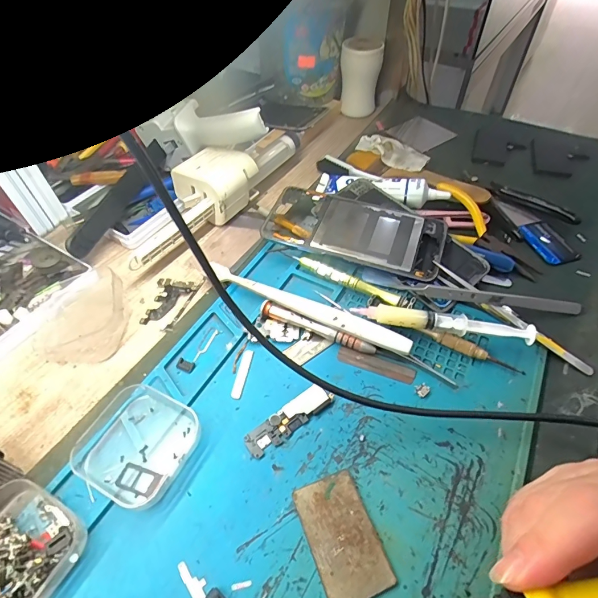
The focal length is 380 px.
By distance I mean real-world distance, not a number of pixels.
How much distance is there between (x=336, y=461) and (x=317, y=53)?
457 mm

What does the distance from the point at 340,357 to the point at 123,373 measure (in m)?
0.164

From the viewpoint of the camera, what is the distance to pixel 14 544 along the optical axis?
195 mm

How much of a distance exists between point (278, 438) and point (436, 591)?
11.6 centimetres

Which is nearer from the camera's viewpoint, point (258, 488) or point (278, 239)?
point (258, 488)

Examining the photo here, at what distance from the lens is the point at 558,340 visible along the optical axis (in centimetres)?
28.1

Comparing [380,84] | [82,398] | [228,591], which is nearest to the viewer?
[228,591]

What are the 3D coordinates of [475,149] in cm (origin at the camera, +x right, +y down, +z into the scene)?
(21.6, -18.4, 46.1)

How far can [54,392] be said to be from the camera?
0.277 meters

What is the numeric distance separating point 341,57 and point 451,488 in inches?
19.62

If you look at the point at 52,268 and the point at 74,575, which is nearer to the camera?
the point at 74,575

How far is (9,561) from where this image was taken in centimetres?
19.0

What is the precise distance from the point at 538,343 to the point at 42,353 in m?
0.379

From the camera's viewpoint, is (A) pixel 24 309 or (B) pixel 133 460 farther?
(A) pixel 24 309

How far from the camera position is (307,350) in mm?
288

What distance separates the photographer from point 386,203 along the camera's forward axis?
36.7 cm

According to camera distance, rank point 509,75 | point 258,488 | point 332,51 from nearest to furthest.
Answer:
point 258,488, point 332,51, point 509,75

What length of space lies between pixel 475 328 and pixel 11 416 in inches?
13.36

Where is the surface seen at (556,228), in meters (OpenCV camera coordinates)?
(0.248, -0.068, 0.361)

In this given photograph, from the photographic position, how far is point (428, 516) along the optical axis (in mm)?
215

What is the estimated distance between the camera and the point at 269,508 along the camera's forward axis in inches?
8.71

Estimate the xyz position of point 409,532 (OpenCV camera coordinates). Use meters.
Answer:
(0.062, 0.131, 0.211)

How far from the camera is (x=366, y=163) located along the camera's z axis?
0.436 m
